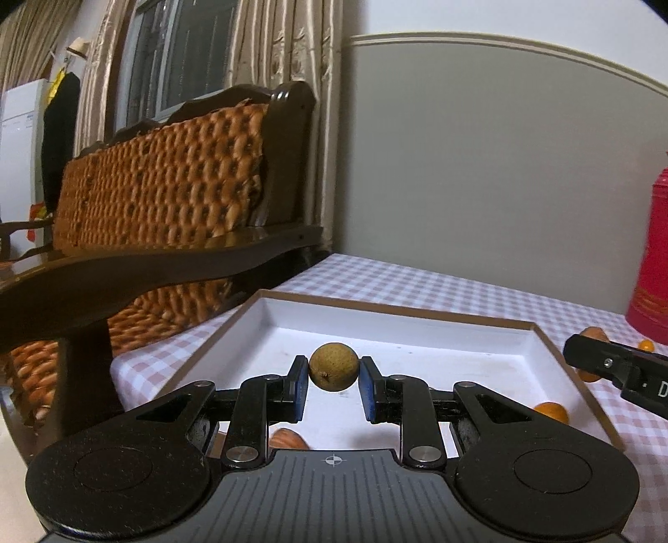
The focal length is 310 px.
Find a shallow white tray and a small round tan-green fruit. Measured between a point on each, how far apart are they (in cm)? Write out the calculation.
Shallow white tray: at (267, 334), depth ≈ 33.6 cm
Small round tan-green fruit: at (333, 366), depth ≈ 13.9 cm
Offset in the image plane ≈ 7.4 cm
Depth offset = 33.6 - 13.9 = 19.7 cm
Straight-line distance = sqrt(offset in the image plane^2 + depth offset^2) = sqrt(7.4^2 + 19.7^2) = 21.0 cm
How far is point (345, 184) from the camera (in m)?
0.700
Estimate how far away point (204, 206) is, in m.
0.611
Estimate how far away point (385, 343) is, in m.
0.333
